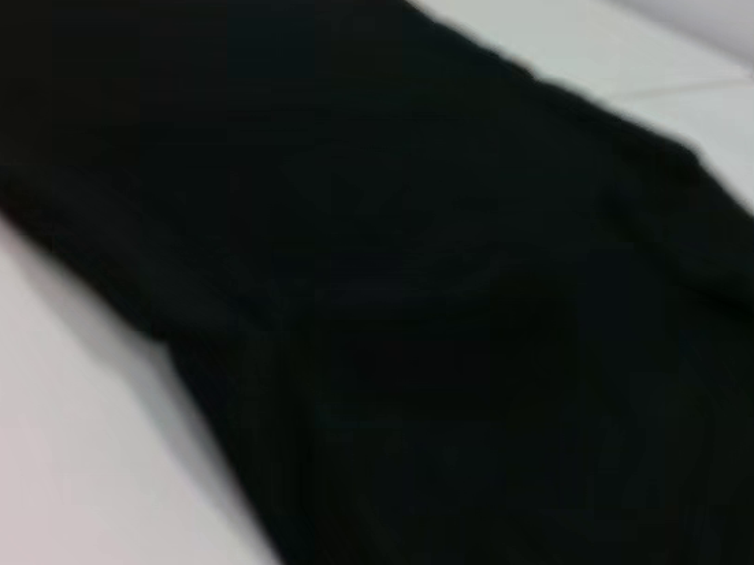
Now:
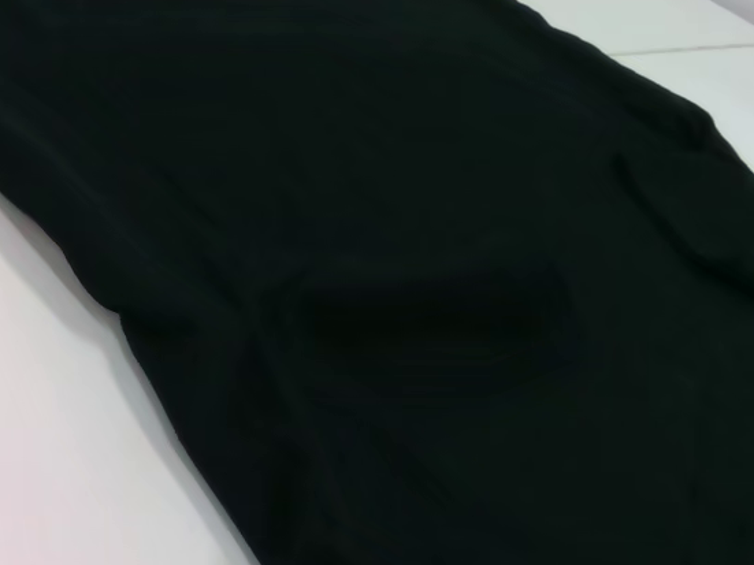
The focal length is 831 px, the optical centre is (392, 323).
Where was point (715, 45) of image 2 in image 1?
[698, 83]
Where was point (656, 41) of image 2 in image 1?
[640, 83]
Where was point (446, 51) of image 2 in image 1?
[438, 106]
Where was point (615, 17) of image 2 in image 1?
[599, 63]
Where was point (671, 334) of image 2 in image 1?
[664, 358]
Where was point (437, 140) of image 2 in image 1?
[432, 189]
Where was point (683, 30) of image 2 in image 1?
[666, 71]
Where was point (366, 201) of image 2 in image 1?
[367, 251]
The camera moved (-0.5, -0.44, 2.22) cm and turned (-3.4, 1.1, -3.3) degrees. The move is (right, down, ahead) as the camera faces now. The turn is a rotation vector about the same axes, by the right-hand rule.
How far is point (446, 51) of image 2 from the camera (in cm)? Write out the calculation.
In image 1: (438, 106)
Lens distortion: small
Corrected for the turn = (438, 106) rotated by (3.4, -1.1, 3.3) degrees = (437, 55)
Disparity in x = 437 - 446 = -9 px, too small to triangulate
Estimated depth ≈ 54.9 cm
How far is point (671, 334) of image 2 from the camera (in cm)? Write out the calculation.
In image 1: (664, 358)
Lens distortion: small
Corrected for the turn = (664, 358) rotated by (3.4, -1.1, 3.3) degrees = (645, 324)
Disparity in x = 645 - 671 = -26 px
Pixels from centre = 645 - 392 = 253 px
Depth = (focal length × move right - pixels from centre × move ahead) / disparity = (831 × (-0.5) - 253 × 2.22) / (-26) = (-415.5 - 561.66) / (-26) = -977.16 / (-26) = 37.6 cm
